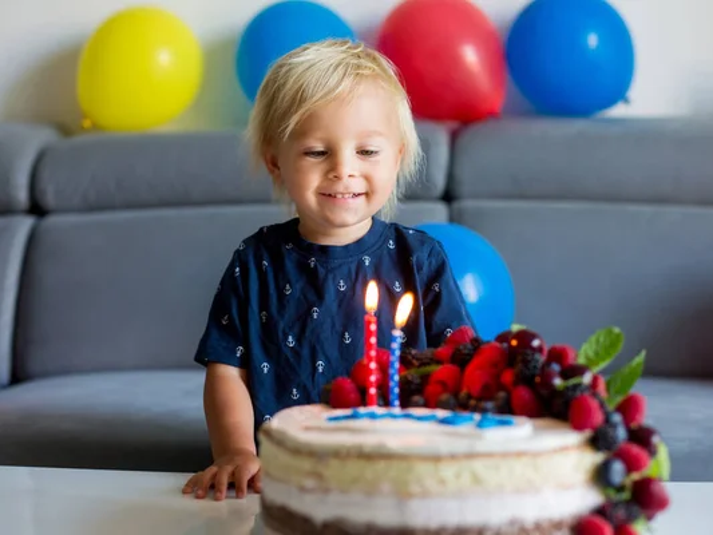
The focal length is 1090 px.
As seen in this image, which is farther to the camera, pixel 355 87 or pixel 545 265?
pixel 545 265

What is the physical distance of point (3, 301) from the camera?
9.09ft

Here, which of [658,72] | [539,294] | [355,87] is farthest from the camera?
[658,72]

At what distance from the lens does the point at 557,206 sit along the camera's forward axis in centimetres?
267

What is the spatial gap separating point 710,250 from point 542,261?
40 cm

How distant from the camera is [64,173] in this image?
2.86 metres

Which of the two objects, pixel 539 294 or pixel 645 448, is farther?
pixel 539 294

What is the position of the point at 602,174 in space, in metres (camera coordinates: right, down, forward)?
(0.60, -0.23, 2.67)

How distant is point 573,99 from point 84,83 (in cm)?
135

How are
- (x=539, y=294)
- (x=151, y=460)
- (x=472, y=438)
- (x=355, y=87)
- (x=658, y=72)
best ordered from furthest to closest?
(x=658, y=72)
(x=539, y=294)
(x=151, y=460)
(x=355, y=87)
(x=472, y=438)

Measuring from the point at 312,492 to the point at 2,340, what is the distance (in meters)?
2.07

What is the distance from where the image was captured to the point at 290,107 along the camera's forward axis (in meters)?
1.49

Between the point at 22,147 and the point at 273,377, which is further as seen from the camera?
the point at 22,147

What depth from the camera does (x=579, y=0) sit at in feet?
9.36

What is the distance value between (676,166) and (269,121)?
1410 mm

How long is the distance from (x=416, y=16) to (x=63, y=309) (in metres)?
1.19

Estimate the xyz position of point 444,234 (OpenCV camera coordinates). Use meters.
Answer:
(0.19, -0.07, 2.29)

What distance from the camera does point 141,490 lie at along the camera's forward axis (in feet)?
3.92

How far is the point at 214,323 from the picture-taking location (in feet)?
5.23

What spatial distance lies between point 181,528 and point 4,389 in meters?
1.61

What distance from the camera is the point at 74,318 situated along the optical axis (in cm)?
273

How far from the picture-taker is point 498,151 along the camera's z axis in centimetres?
270

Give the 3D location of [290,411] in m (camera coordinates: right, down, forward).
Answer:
(-0.06, 0.13, 0.99)
